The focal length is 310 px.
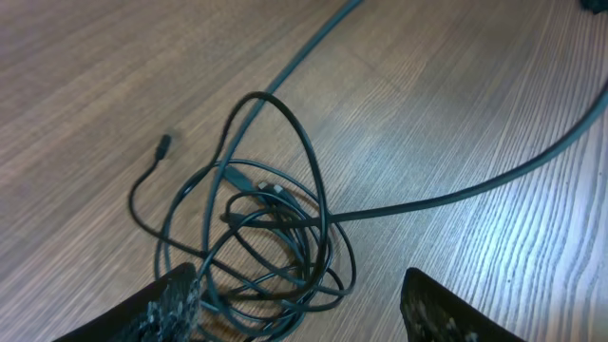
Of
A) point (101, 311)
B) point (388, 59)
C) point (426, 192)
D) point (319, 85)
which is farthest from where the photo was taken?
point (388, 59)

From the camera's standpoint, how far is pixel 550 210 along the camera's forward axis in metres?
0.333

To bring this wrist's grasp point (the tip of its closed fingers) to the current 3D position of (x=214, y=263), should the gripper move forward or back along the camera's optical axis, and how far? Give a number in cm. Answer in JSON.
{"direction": "forward", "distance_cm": 13.7}

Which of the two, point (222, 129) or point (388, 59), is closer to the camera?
point (222, 129)

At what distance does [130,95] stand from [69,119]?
0.050m

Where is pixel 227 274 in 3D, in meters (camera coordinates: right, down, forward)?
(-0.058, 0.077, 0.232)

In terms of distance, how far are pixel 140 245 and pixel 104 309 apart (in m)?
0.045

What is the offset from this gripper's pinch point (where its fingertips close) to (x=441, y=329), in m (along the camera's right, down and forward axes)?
(0.032, 0.002, -0.025)

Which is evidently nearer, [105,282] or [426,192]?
[105,282]

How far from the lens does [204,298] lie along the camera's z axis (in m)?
0.222

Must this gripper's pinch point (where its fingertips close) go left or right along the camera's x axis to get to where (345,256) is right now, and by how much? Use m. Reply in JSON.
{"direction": "right", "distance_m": 0.035}

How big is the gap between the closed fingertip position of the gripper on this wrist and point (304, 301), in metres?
0.156

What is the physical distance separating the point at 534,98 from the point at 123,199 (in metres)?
0.486

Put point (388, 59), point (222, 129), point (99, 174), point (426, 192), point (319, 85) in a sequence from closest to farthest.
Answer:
point (99, 174)
point (222, 129)
point (426, 192)
point (319, 85)
point (388, 59)

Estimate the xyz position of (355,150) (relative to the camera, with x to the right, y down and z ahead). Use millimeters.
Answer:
(50, -21, 303)

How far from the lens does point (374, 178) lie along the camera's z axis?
0.970 ft

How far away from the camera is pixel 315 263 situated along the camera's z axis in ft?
0.814

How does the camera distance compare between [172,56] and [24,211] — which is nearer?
[24,211]

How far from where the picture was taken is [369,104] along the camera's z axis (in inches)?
12.99

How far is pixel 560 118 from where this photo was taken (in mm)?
399

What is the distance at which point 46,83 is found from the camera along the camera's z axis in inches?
10.07

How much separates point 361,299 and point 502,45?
40.9 cm

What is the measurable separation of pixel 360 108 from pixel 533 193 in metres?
0.214

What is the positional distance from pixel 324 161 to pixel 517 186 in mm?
221

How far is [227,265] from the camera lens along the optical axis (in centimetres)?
23.4

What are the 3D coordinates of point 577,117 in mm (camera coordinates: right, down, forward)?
(365, -73, 407)

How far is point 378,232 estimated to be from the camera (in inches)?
10.83
